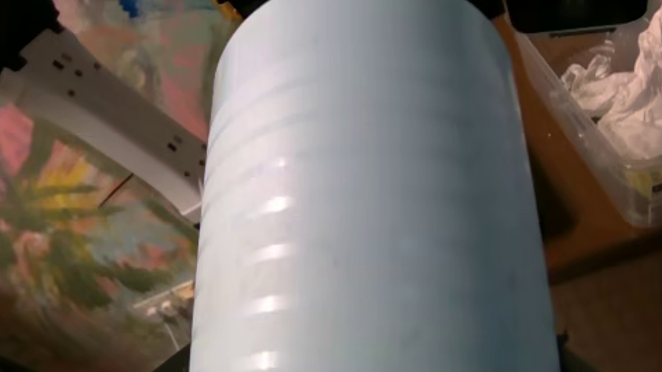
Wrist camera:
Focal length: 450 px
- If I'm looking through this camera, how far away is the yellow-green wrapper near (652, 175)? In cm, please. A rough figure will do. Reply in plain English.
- Maybe 35 centimetres.
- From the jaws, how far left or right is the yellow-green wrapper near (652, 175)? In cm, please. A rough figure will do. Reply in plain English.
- 23 centimetres to the right, approximately.
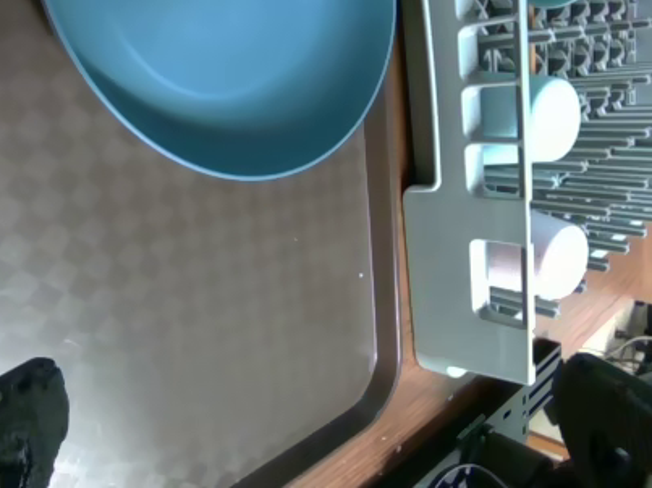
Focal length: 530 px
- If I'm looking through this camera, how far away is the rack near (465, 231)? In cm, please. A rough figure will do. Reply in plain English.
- Maybe 39 centimetres.
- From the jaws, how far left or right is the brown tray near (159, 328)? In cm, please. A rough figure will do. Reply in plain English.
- 8 centimetres to the left, approximately.
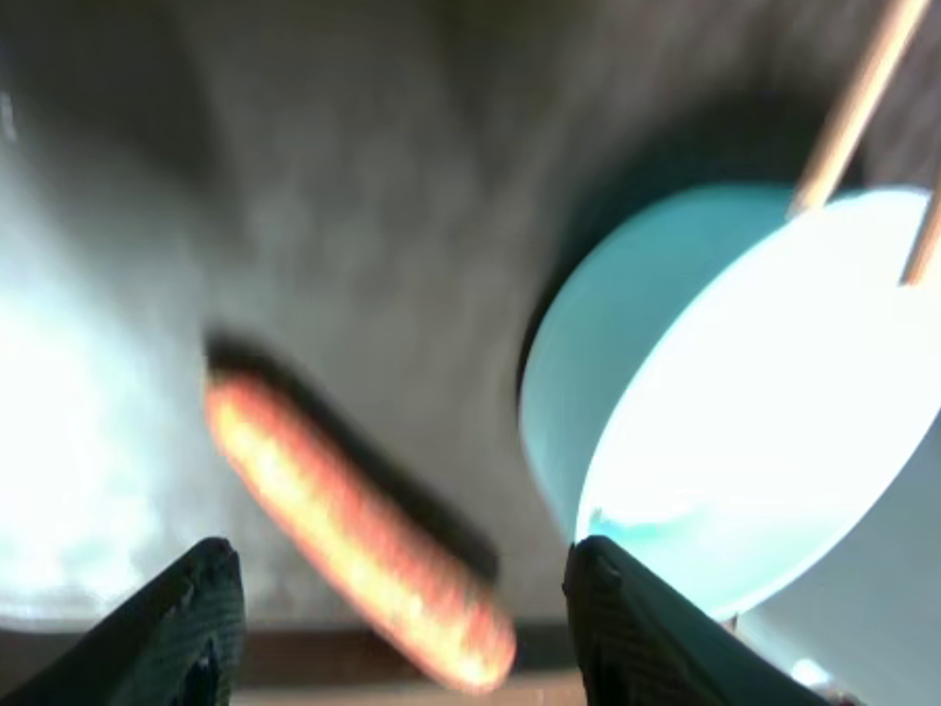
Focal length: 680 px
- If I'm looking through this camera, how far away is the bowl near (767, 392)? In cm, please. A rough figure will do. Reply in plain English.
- Maybe 21 centimetres.
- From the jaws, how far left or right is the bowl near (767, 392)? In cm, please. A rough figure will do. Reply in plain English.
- 11 centimetres to the right, approximately.
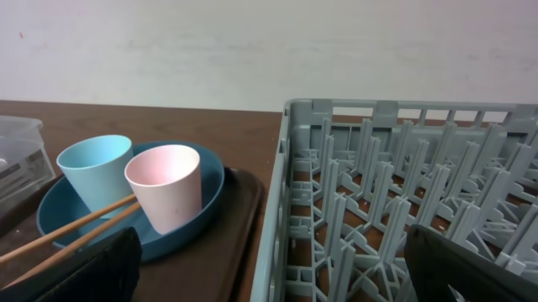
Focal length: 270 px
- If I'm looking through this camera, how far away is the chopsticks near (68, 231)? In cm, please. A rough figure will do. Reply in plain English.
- Maybe 25 centimetres.
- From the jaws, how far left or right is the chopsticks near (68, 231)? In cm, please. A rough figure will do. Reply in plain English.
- 18 centimetres to the left, approximately.
